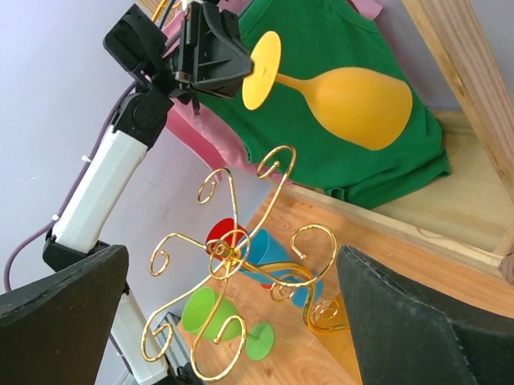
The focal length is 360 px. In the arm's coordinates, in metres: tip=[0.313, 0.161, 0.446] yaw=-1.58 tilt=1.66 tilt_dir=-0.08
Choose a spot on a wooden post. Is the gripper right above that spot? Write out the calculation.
Wooden post: pixel (443, 16)
Where the gripper would land: below the image
Gap right in the image: about 0.152 m
Gap up in the image: about 0.237 m
Image right, in the arm's axes = (cos(yaw), sin(yaw)) = (cos(-1.58), sin(-1.58)) = (-0.009, -1.000)
Image up, in the arm's axes = (-sin(yaw), cos(yaw)) = (1.000, -0.009)
Move = gap right * image right + gap up * image up = 0.152 * (-0.009, -1.000) + 0.237 * (1.000, -0.009) = (0.236, -0.154) m
New position = tip + move = (0.313, 0.161) + (0.236, -0.154) = (0.549, 0.007) m
Distance to move = sqrt(0.236^2 + (-0.154)^2) = 0.282 m
Lined up (within 0.02 m)? 0.282 >= 0.02, so no
